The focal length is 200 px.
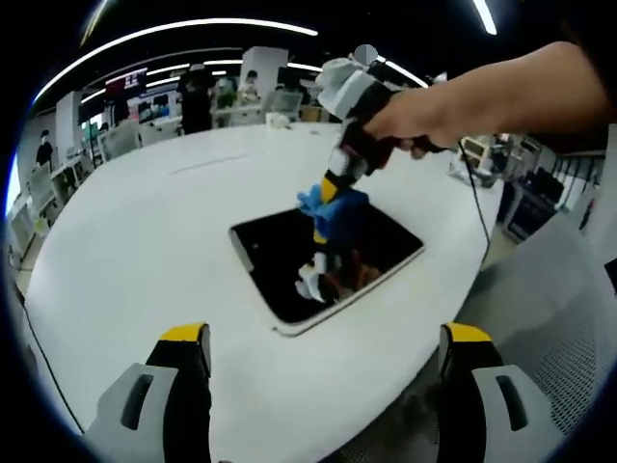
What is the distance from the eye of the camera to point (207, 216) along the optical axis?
27.5 centimetres

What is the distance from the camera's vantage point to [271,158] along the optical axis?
0.508 meters

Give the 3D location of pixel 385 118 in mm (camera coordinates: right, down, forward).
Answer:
(68, -119, 176)

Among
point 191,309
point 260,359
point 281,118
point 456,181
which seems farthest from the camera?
point 281,118

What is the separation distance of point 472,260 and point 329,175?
0.268 m

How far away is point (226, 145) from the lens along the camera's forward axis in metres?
0.608

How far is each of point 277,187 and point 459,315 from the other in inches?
13.94

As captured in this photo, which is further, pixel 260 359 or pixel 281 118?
pixel 281 118

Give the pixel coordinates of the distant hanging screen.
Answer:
(127, 83)

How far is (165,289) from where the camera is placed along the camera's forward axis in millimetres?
165

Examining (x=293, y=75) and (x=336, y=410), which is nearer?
(x=336, y=410)

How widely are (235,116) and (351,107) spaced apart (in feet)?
9.122

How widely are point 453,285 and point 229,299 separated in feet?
0.868

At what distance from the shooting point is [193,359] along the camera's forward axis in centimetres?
6.2

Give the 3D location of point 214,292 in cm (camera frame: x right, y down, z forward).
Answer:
(-10.3, 5.7, 17.8)

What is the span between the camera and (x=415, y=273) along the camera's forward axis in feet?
0.760

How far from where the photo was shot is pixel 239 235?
242mm

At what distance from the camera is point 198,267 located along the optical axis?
198 mm
